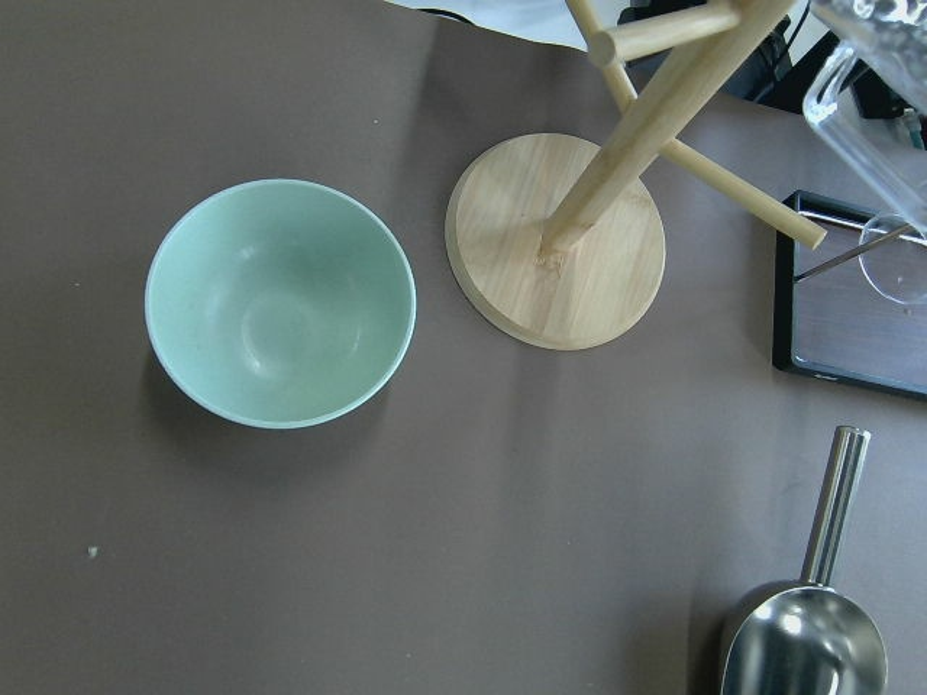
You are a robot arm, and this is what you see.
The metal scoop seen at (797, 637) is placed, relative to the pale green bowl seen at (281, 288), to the right in this shot.
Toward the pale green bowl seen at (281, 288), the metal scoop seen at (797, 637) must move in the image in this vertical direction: up.
